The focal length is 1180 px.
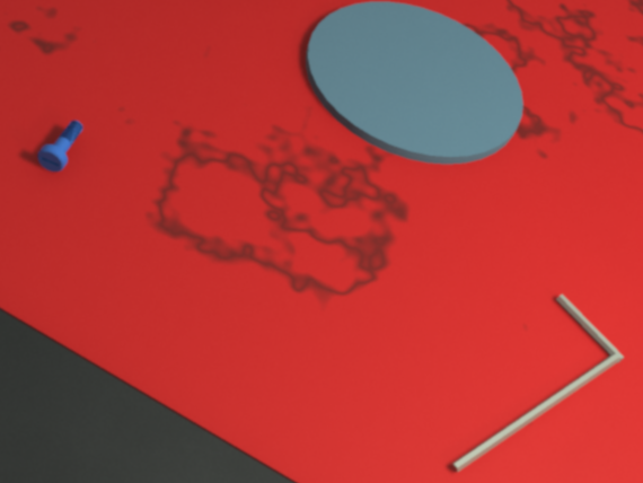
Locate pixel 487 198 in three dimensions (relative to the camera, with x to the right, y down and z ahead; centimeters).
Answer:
(6.2, -1.6, 44.0)

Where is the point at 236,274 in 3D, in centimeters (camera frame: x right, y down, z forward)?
(-2.8, 1.1, 38.5)

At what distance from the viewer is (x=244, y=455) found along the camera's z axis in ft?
1.08

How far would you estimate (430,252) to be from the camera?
41.4 cm

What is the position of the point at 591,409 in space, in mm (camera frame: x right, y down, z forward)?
(89, 55, 387)

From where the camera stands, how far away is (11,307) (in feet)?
1.17

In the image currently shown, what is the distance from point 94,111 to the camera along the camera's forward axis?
417 mm

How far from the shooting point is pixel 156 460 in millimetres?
321

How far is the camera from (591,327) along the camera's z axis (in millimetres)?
406

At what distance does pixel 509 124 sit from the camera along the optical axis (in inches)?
18.28

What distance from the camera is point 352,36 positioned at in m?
0.47

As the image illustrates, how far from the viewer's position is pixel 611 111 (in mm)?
494
